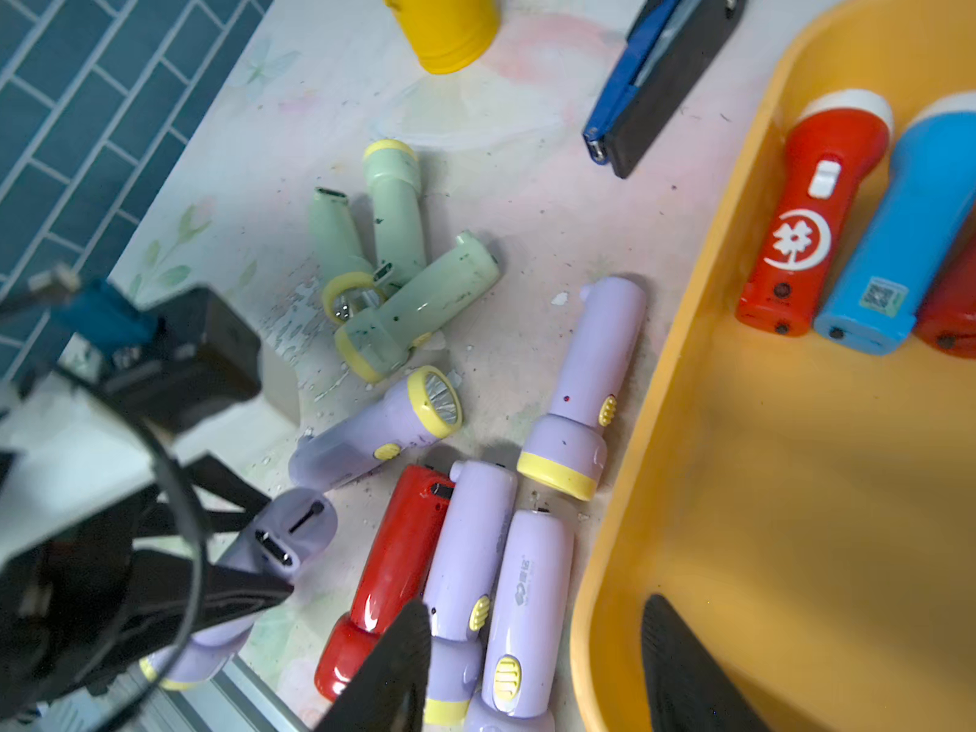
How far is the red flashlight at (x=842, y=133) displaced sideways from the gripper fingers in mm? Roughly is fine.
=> Something like 164 millimetres to the right.
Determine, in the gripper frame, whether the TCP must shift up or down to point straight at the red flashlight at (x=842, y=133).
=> Shift up.
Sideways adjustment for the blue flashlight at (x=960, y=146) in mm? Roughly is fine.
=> That's 206 millimetres to the right.
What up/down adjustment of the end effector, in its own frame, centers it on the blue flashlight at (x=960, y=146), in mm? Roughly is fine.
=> You'd move 93 millimetres up.
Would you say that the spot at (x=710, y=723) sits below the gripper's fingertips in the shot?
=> Yes.
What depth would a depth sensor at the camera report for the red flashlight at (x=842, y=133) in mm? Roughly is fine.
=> Around 215 millimetres.
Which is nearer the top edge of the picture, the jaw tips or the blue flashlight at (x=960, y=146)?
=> The blue flashlight at (x=960, y=146) is closer to the top edge than the jaw tips.
